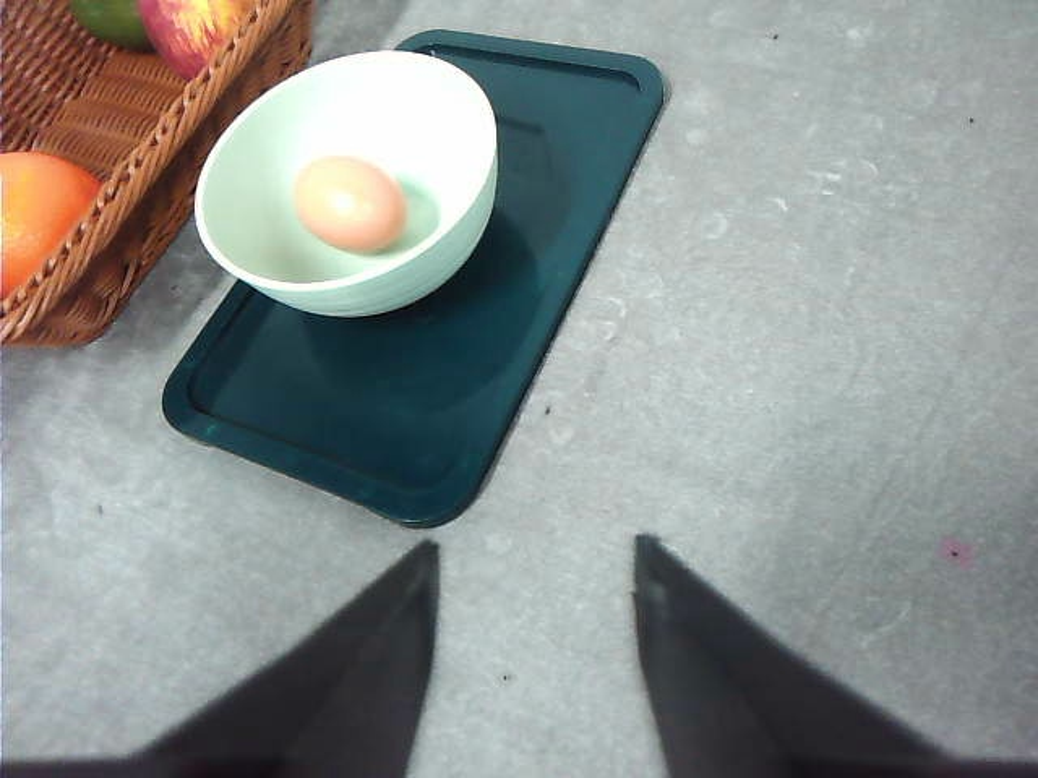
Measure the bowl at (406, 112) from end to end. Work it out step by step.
Real span ≈ 12.5 cm
Edge pixels: (198, 183), (495, 183)
Span in pixels = 495 - 198 = 297 px
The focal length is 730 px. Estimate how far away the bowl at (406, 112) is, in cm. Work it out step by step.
Depth = focal length × real span / span in pixels = 730 × 12.5 / 297 = 30.7 cm
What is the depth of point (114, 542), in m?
0.32
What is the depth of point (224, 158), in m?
0.32
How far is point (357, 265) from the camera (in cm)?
34.8
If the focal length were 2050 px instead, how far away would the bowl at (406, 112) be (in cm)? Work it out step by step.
Depth = focal length × real span / span in pixels = 2050 × 12.5 / 297 = 86.3 cm
